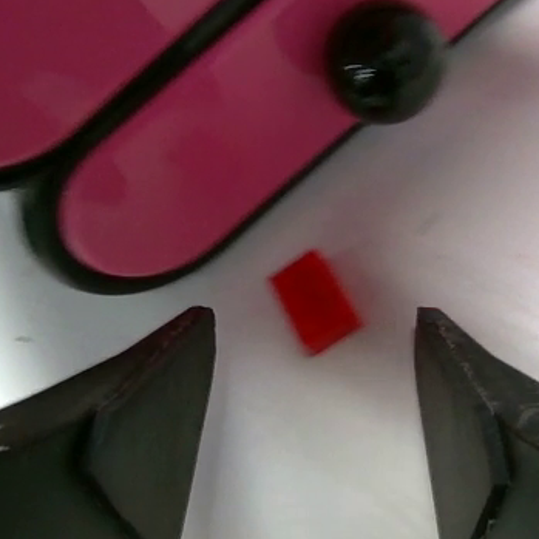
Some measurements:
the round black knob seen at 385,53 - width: 3 cm
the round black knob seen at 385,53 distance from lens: 14 cm
